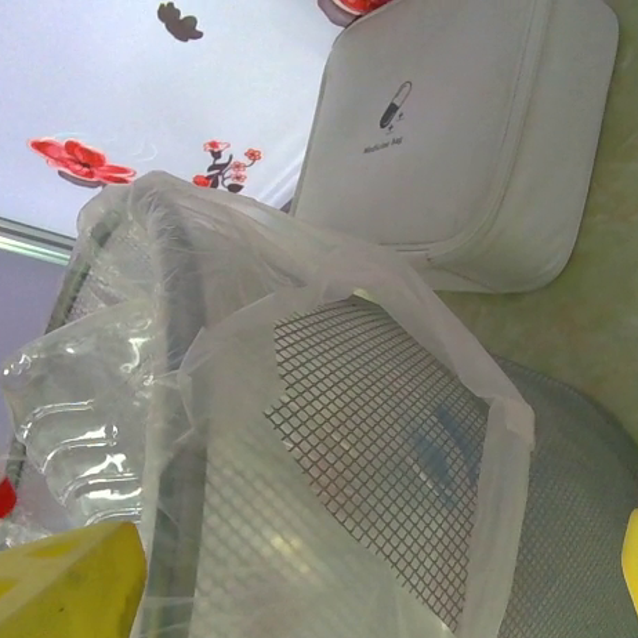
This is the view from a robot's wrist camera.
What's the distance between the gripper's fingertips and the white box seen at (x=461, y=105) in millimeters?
328 mm.

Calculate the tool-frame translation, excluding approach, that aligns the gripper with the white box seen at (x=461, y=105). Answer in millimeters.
Right by 57 mm, up by 59 mm.

